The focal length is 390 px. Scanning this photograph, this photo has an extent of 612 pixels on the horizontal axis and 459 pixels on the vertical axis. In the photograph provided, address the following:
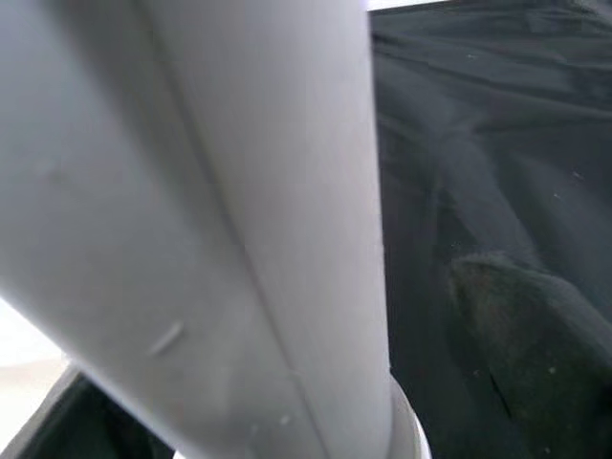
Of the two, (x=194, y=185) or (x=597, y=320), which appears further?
(x=597, y=320)

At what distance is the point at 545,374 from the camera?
67 millimetres

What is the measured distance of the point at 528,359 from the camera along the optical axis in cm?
7.0

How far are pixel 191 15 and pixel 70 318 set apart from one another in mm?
44

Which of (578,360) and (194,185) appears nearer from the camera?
(194,185)

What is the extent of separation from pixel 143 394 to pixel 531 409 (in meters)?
0.066

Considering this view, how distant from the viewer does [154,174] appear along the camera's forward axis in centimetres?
4.2

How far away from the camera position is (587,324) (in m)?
0.065

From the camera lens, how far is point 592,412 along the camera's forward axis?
0.060m

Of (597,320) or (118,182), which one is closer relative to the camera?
(118,182)

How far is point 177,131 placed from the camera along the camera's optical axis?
0.133 feet

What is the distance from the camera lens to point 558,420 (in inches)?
2.53

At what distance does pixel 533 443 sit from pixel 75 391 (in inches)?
3.01

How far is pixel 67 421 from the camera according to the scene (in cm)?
5.6

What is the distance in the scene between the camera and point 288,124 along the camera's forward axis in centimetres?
4.8

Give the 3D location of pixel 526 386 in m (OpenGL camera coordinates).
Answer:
(0.040, -0.029, -0.070)

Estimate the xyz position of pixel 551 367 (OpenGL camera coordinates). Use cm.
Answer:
(4.2, -2.5, -6.7)

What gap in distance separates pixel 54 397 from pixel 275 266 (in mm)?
42

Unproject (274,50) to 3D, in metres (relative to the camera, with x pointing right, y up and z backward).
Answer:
(-0.004, 0.021, -0.046)
